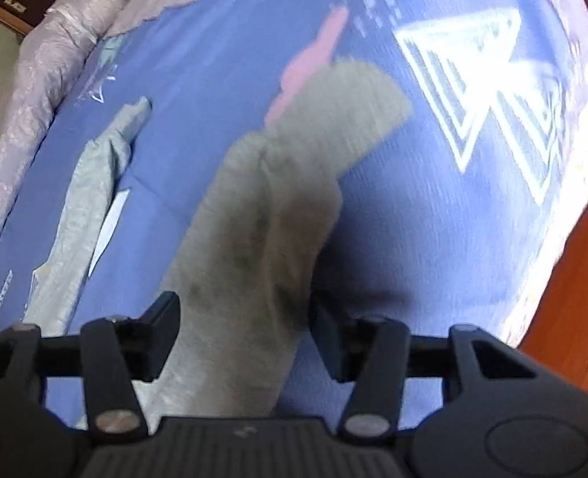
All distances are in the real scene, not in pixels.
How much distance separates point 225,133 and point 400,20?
0.413 feet

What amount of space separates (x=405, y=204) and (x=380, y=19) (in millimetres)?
96

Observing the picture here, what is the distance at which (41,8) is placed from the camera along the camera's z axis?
1.743 metres

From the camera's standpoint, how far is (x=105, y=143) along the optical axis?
13.86 inches

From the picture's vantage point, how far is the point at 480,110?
16.0cm

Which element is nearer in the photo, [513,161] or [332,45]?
[513,161]

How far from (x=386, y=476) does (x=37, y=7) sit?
2.537m

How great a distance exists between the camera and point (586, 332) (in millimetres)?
528

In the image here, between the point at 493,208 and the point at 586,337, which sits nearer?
the point at 493,208

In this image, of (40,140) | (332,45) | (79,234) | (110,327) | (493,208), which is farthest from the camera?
(40,140)

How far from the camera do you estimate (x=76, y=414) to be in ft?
0.846

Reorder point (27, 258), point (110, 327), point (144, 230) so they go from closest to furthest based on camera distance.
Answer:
point (110, 327), point (144, 230), point (27, 258)

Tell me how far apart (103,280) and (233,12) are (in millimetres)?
249

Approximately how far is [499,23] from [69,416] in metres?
0.365

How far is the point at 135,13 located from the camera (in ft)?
2.231

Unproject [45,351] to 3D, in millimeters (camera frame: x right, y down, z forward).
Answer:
(-56, 27, 82)

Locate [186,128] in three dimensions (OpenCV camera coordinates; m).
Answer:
(-0.078, -0.081, 0.296)

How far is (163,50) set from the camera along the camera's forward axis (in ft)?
1.353

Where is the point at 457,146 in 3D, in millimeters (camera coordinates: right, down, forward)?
(67, -36, 160)

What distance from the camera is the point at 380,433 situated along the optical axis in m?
0.059

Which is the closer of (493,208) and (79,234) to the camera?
(493,208)

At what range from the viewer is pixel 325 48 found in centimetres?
20.9

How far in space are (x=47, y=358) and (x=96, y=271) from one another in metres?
0.255
